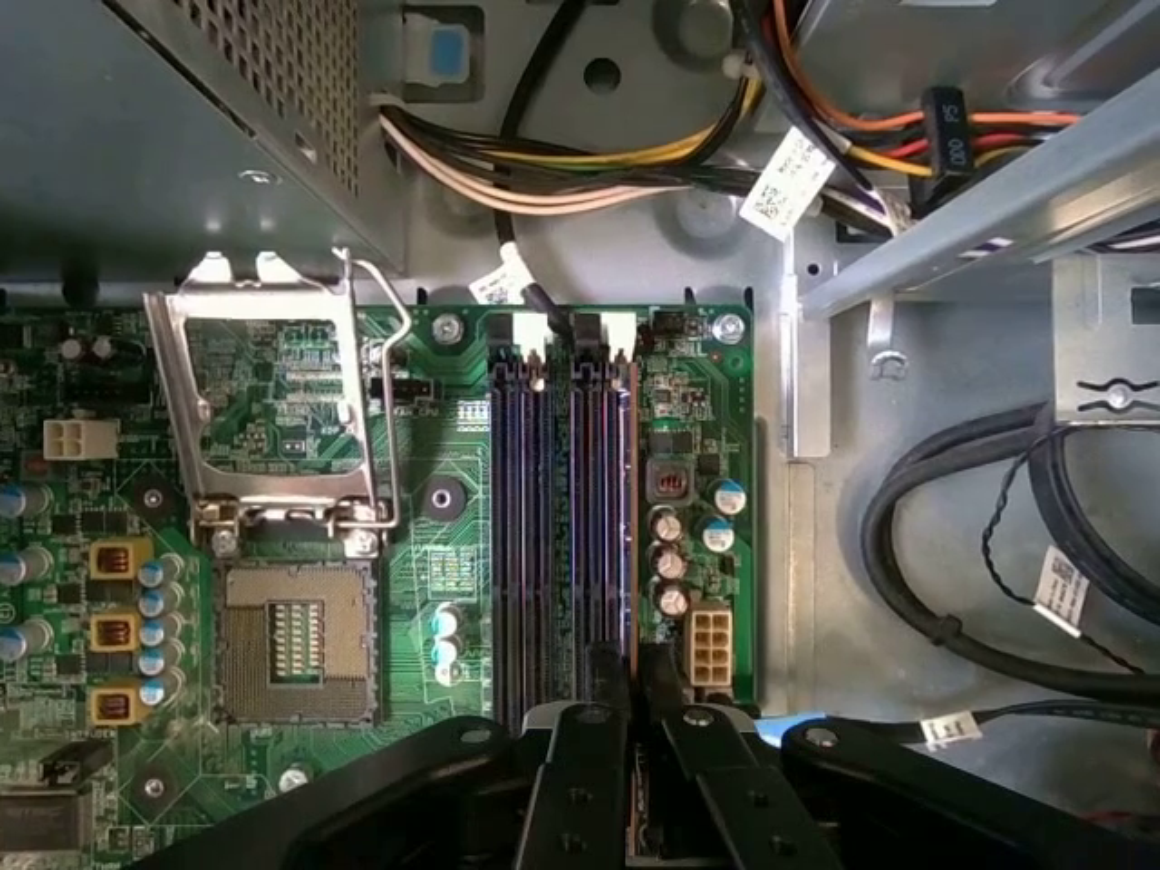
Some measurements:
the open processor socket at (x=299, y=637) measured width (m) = 0.040
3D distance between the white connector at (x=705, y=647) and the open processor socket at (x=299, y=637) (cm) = 10.3
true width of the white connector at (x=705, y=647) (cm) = 1.2
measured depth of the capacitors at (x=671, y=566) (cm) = 17.2
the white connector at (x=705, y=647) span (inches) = 0.8
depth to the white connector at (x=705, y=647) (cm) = 17.4
